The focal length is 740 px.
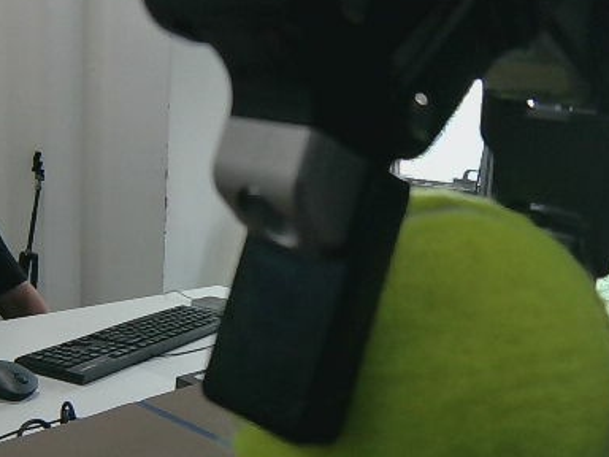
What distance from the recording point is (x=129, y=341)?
1.280 meters

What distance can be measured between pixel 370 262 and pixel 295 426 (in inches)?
1.07

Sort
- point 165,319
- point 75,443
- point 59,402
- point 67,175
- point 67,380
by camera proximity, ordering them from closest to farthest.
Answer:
1. point 75,443
2. point 59,402
3. point 67,380
4. point 165,319
5. point 67,175

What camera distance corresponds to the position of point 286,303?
10.8 centimetres

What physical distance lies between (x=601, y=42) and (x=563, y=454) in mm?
85

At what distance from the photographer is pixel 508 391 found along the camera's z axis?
11.7 cm

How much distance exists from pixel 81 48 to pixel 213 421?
2.141 meters

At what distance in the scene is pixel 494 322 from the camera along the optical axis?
0.119 m

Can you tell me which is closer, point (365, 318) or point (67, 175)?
point (365, 318)

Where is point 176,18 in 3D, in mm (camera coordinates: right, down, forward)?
(-16, -26, 96)

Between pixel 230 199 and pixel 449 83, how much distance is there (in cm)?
3.6

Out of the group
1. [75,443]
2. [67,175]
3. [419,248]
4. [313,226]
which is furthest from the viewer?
[67,175]

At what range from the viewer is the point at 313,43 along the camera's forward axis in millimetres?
93

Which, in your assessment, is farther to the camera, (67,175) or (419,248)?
(67,175)

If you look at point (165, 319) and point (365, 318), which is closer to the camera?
point (365, 318)

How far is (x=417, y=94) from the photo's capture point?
10.5 centimetres

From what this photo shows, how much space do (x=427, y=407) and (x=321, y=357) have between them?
0.021 metres

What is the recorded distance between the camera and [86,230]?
2.697m

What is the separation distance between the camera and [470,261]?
12.2 cm

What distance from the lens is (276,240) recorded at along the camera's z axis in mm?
107

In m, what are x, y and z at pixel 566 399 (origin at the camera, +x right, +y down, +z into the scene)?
(0.044, 0.028, 0.119)

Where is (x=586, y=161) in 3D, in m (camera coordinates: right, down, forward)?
(0.065, -0.016, 0.169)

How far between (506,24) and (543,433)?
65 millimetres
